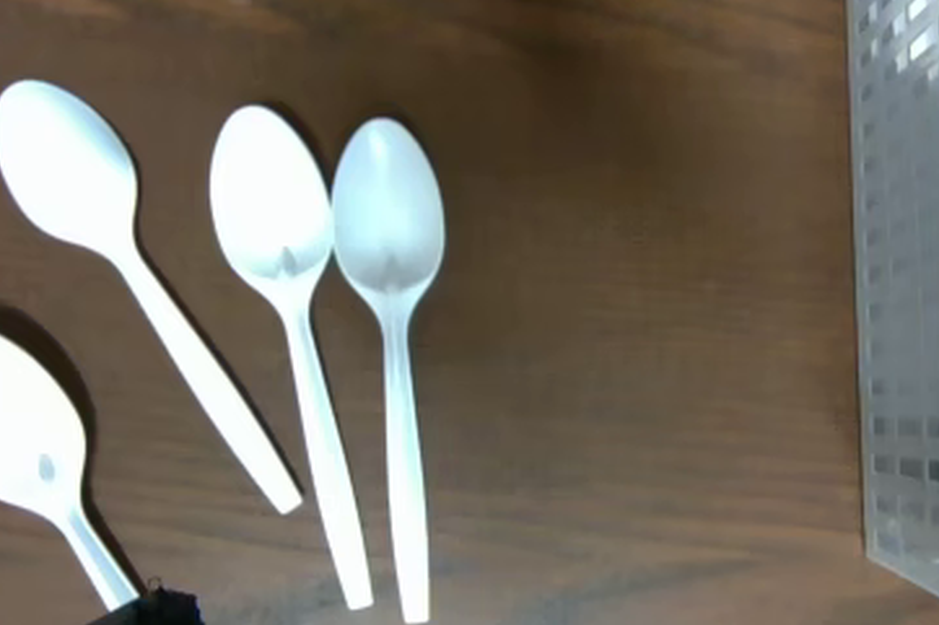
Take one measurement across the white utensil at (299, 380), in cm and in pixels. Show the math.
Actual size ≈ 14.5 cm
Opposite edges: (254, 108), (324, 530)
Apparent size = sqrt((324 - 254)^2 + (530 - 108)^2) = 428 px
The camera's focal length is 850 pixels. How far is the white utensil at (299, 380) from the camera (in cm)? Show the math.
Distance from the camera = focal length * actual size / apparent size = 850 * 14.5 / 428 = 28.8 cm
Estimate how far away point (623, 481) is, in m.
0.301
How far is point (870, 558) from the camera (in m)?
0.311
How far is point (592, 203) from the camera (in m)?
0.308
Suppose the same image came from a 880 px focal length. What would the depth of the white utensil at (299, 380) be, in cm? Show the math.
Distance from the camera = focal length * actual size / apparent size = 880 * 14.5 / 428 = 29.8 cm
